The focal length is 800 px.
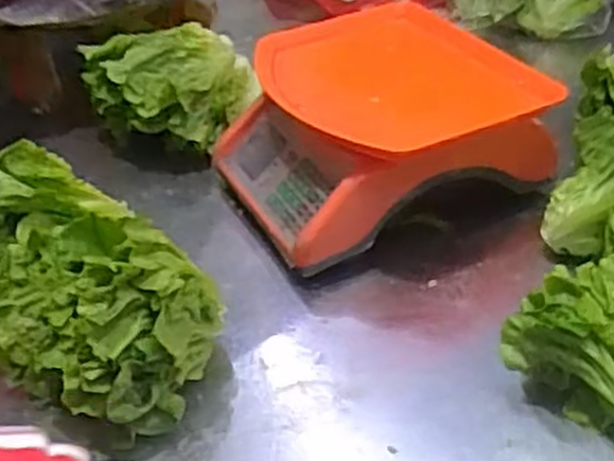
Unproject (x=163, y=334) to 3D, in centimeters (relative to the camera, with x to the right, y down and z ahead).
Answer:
(-10.5, 7.8, 59.5)

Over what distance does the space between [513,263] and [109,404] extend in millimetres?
390

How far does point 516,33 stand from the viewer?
3.885 ft

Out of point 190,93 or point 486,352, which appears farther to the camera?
point 190,93

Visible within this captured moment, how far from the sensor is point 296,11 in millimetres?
1433

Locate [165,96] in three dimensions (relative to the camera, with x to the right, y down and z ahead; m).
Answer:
(-0.154, -0.143, 0.934)

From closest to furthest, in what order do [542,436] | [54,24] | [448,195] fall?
1. [542,436]
2. [448,195]
3. [54,24]

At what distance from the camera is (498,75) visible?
2.821 feet

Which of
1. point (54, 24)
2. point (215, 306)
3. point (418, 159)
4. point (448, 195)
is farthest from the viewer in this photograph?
point (54, 24)

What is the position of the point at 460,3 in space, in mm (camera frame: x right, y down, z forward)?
(224, -322, 1203)

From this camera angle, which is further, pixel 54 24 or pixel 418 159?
pixel 54 24

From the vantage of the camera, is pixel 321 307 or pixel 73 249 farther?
pixel 321 307

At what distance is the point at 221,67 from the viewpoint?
0.980 meters

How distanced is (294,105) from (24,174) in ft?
0.843

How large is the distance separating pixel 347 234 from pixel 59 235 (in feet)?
0.838

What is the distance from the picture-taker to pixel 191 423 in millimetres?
624

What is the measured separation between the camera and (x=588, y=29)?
1132mm

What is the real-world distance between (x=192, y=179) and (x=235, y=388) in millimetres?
349

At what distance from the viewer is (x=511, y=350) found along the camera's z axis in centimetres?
59.7

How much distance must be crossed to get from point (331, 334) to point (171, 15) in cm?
53.3

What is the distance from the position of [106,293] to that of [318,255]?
0.735 ft

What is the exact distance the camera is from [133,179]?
96.7 centimetres

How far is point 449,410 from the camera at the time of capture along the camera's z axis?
608 mm
